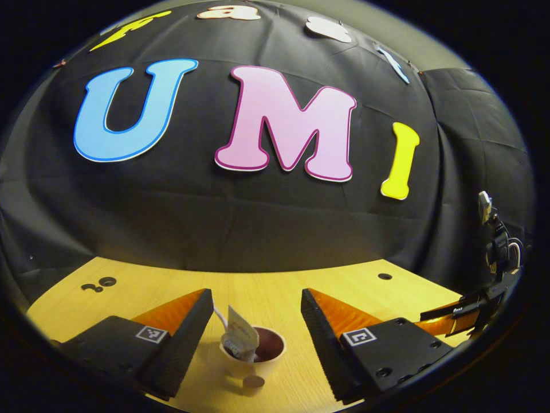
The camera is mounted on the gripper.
(1) Which is nearer to the camera, would you say: the surface at (x=224, y=122) or the wooden desktop at (x=262, y=287)?
Solution: The surface at (x=224, y=122)
(2) Tell me the distance between the surface at (x=191, y=126) and the wooden desktop at (x=262, y=287).
Solution: 18.2 inches
(3) Does the surface at (x=376, y=283) appear closer to the camera than the surface at (x=191, y=126) in this picture? True or false?
Solution: False
(4) Tell me the distance from the viewpoint to the surface at (x=335, y=168).
Solution: 17.9 inches
(5) how far is it the surface at (x=302, y=118) to the surface at (x=224, y=122)
Solution: 7.2 inches
(6) Estimate the distance between the camera and the surface at (x=162, y=263).
Solution: 16.2 inches
(7) Would you say the surface at (x=302, y=118) lies more than 7 inches from where the camera is? True or false?
Solution: True
